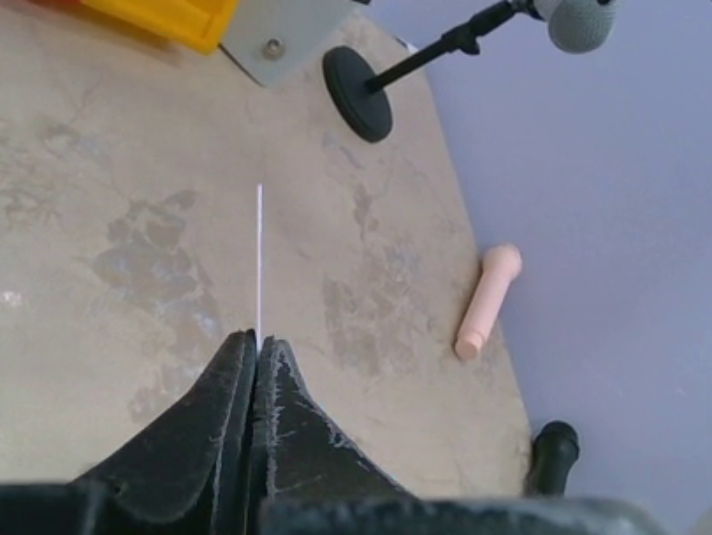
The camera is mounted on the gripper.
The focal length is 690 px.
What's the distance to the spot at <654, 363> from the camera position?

Its depth is about 810 millimeters.

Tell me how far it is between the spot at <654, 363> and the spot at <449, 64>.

The distance is about 499 millimeters.

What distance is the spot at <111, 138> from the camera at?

It's about 422 millimeters away.

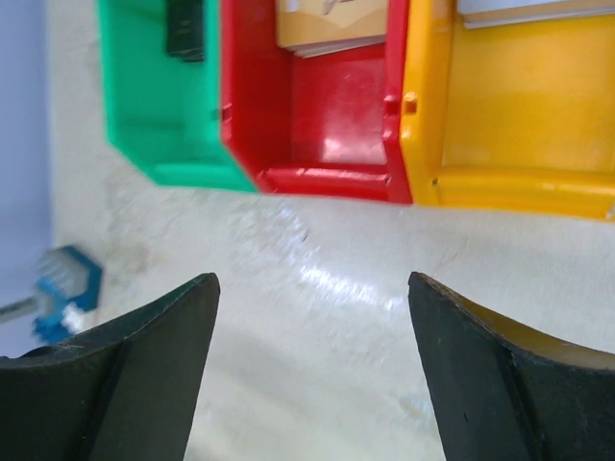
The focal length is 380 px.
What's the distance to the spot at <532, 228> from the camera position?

Its depth is about 246 millimeters.

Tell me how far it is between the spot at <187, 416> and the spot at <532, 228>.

The distance is about 232 millimeters.

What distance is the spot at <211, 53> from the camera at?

It's about 238 millimeters away.

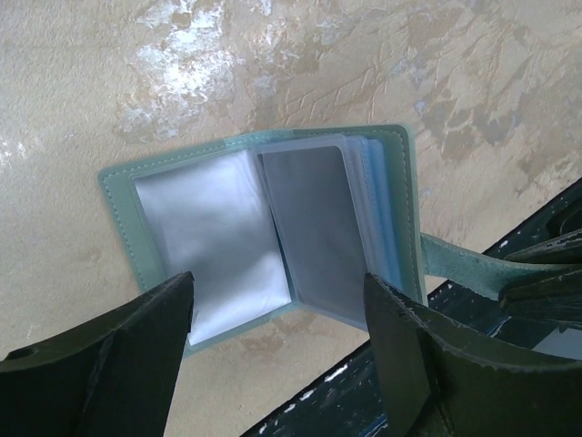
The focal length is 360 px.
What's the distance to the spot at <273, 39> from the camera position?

Its depth is about 171 millimeters.

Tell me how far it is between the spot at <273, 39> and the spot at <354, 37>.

The distance is about 45 millimeters.

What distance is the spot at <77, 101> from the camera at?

It's about 147 millimeters away.

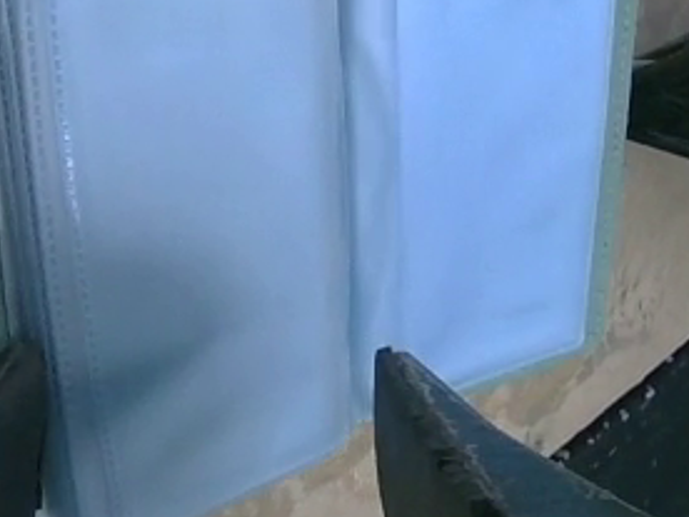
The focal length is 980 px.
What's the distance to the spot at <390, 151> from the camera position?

Its depth is about 185 millimeters.

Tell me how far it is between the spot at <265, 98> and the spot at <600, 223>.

The distance is about 95 millimeters.

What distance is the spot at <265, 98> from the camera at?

It's about 162 millimeters away.

